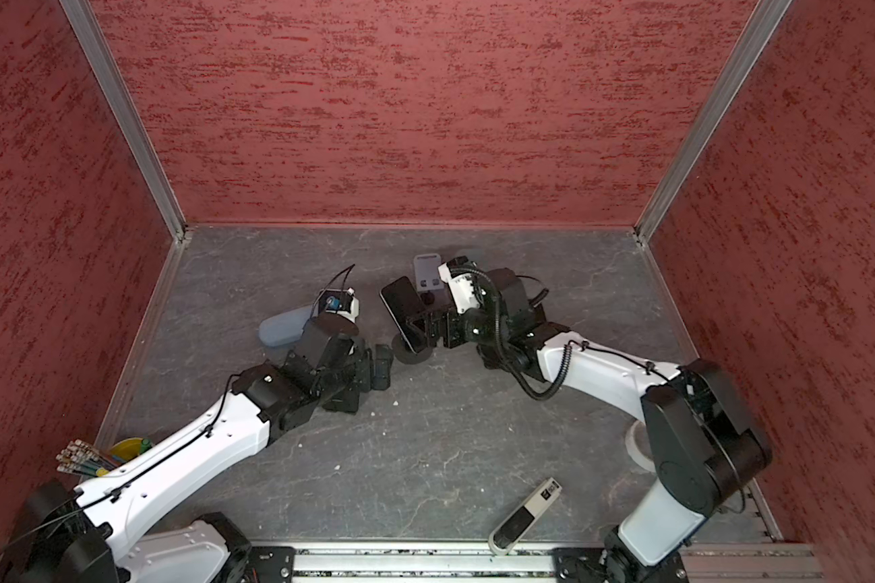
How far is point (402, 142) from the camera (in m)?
1.05
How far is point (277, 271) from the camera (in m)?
1.15
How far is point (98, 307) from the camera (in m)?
0.94
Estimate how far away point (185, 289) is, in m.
1.12
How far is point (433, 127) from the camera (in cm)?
103.7
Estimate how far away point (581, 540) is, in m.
0.80
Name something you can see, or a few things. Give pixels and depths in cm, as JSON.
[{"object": "silver black remote device", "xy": [505, 539], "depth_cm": 74.1}, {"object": "dark round stand", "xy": [401, 348], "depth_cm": 97.8}, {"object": "aluminium front rail", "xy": [203, 576], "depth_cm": 61.3}]
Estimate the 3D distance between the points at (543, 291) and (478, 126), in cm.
45.0
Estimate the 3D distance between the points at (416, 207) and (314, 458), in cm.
64.0
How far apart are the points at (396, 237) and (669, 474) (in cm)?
82.0
